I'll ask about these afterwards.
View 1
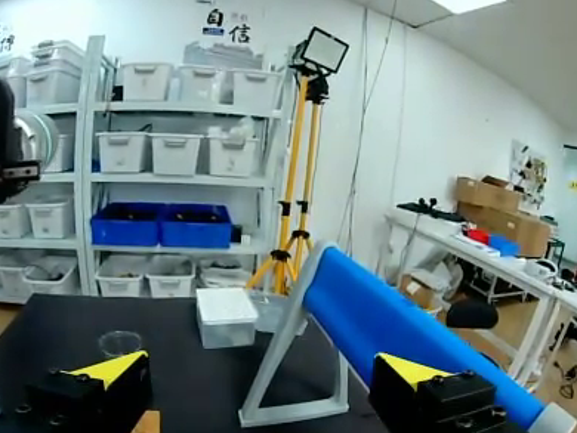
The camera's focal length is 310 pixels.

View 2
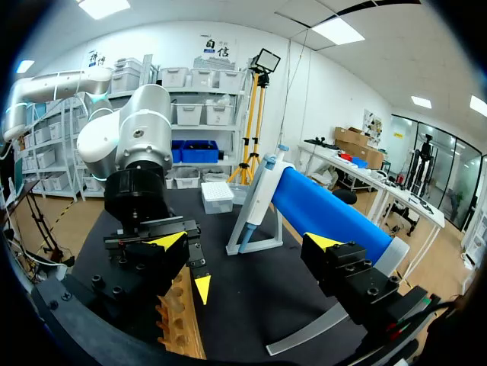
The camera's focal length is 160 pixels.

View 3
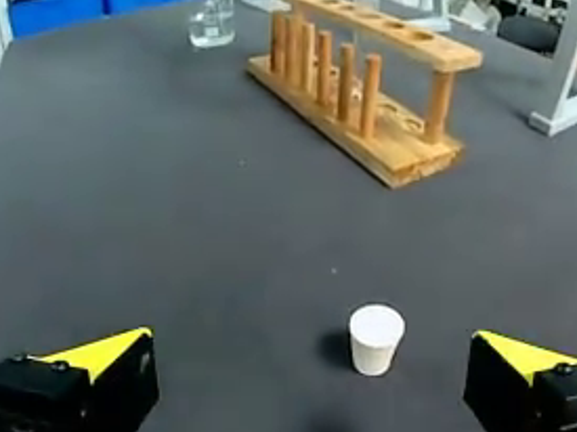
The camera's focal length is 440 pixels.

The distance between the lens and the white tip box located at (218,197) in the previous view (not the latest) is 55.4 cm.
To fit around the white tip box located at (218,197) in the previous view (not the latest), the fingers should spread 11.2 cm.
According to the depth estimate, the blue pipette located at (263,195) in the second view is 26.2 cm from the camera.
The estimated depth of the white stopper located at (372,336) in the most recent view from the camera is 15.9 cm.
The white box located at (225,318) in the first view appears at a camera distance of 55.5 cm.
